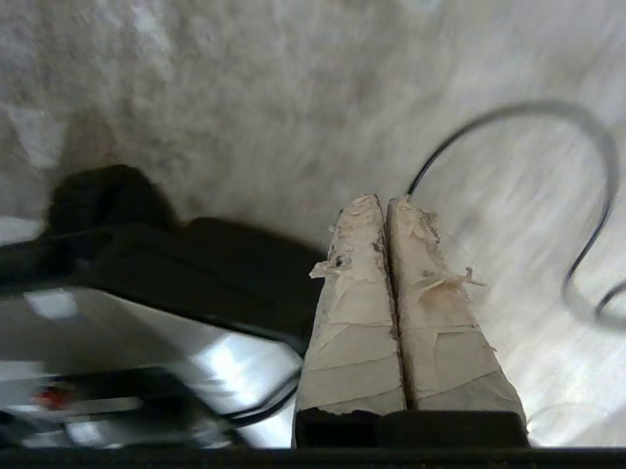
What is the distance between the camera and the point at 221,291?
35.2 centimetres

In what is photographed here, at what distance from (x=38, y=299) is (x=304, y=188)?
299 mm

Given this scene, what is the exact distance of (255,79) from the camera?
451 millimetres

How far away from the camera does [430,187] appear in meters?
0.501

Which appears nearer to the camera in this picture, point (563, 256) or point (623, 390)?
point (563, 256)

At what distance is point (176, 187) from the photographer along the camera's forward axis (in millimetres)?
543

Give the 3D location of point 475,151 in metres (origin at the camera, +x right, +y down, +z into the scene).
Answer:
(0.186, -0.095, 0.467)

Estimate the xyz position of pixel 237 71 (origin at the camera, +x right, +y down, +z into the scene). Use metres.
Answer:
(-0.079, -0.172, 0.449)

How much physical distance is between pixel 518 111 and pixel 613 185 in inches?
6.31

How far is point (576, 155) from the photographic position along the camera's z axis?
1.492ft

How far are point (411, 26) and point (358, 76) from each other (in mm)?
71

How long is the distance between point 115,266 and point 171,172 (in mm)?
233

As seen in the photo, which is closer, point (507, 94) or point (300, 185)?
point (507, 94)

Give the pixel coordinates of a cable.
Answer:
[602, 223]

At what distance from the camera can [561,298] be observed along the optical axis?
58.2 centimetres

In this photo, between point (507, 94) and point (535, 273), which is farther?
point (535, 273)

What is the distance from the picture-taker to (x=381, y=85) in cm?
43.8

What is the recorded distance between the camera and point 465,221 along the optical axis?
523 millimetres
